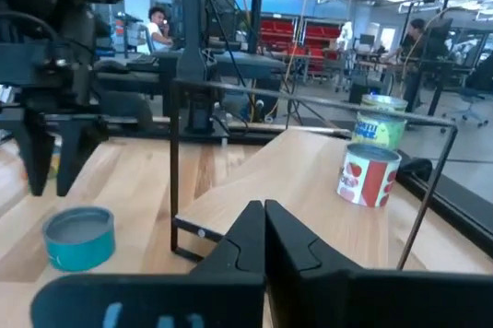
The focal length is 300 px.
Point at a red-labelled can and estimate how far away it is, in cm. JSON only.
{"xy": [370, 161], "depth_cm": 33.2}
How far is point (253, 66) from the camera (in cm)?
105.3
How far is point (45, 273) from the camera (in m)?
0.276
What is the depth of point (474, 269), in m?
0.323
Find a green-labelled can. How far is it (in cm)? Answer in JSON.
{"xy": [379, 130], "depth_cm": 39.5}
